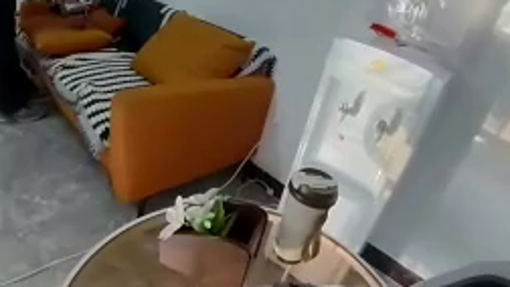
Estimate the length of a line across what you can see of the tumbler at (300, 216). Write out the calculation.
Real span ~ 8.7 cm
Edge pixels: (277, 208), (323, 224)
Apparent span = sqrt((323 - 277)**2 + (224 - 208)**2) = 49 px
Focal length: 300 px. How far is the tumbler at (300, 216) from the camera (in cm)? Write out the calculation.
Depth = focal length * real span / apparent span = 300 * 8.7 / 49 = 53.3 cm
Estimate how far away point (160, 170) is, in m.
0.995
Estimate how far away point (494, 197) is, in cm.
88.4
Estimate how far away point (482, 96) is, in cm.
84.4
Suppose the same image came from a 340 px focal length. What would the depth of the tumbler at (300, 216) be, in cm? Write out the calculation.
Depth = focal length * real span / apparent span = 340 * 8.7 / 49 = 60.4 cm
